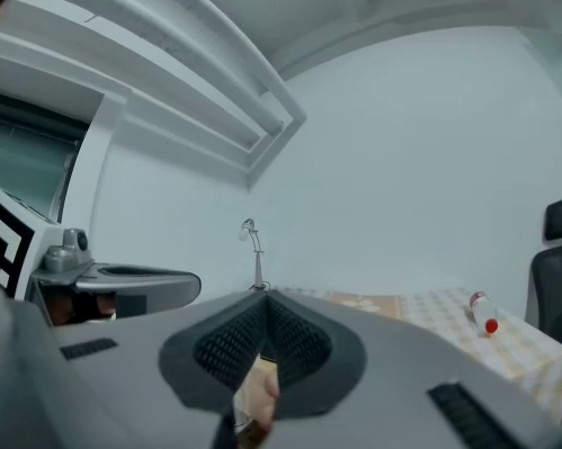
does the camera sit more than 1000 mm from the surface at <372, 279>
No.
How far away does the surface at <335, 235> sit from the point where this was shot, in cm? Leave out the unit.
90
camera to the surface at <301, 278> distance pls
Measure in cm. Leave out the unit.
98
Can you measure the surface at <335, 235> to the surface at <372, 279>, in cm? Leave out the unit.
29
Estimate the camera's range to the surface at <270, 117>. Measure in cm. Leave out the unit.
105
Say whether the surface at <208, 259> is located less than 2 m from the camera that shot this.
Yes.
